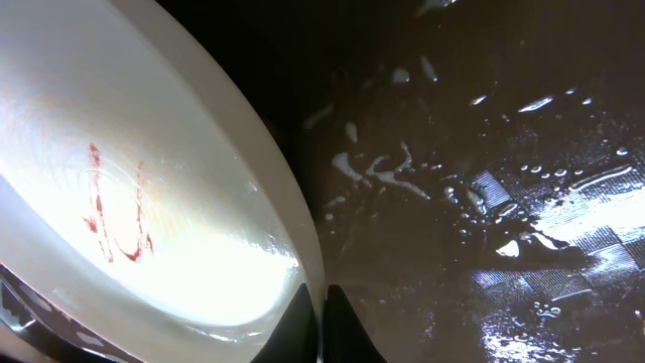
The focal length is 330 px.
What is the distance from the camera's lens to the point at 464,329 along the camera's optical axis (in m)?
0.119

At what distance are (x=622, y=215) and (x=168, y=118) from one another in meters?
0.127

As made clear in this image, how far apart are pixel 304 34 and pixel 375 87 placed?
0.022m

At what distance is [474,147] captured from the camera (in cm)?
8.3

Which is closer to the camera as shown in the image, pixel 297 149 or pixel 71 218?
pixel 297 149

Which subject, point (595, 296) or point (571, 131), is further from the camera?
point (595, 296)

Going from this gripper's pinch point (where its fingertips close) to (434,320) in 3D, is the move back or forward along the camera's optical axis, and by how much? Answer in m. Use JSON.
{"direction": "forward", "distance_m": 0.026}

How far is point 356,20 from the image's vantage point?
0.075 metres

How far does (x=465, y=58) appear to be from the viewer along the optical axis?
0.073 m

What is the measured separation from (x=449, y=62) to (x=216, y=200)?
0.084 m

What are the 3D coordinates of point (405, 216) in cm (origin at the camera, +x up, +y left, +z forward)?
(-1.1, -2.6, 10.0)

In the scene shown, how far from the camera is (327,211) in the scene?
0.356ft

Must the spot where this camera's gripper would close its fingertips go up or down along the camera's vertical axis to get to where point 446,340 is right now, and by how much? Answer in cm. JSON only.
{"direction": "down", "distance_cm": 2.6}

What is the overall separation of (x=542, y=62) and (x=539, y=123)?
0.046ft

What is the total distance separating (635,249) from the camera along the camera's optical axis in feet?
0.275

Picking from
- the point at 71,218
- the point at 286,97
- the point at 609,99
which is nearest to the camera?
the point at 609,99

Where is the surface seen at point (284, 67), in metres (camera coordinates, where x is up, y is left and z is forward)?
(0.030, 0.009, 0.087)

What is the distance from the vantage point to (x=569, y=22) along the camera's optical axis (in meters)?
0.064

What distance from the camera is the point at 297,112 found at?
3.64 inches

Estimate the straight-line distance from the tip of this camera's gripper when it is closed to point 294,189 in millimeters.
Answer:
35

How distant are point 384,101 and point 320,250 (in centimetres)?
5.9

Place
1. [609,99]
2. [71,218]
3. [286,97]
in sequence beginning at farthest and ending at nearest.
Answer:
[71,218]
[286,97]
[609,99]

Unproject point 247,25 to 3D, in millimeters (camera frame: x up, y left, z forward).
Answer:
(40, 18, 84)

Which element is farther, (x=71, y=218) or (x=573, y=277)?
(x=71, y=218)

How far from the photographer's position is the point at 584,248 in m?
0.088

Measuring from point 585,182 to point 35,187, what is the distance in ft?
0.682

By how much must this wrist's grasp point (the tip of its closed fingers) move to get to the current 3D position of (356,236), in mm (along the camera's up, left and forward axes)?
(16, -13, 16)
